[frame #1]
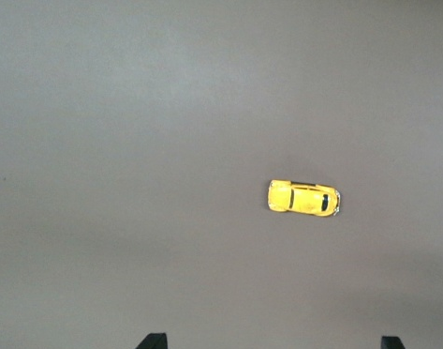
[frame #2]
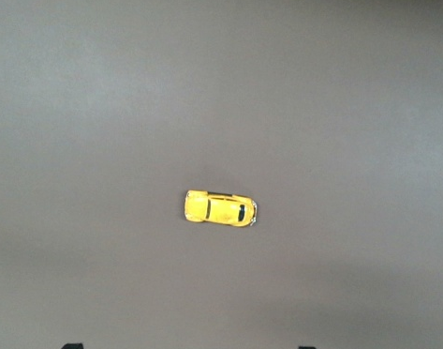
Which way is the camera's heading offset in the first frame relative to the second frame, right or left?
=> left
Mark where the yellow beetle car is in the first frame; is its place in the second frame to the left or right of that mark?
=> left
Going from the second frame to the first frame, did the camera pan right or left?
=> left
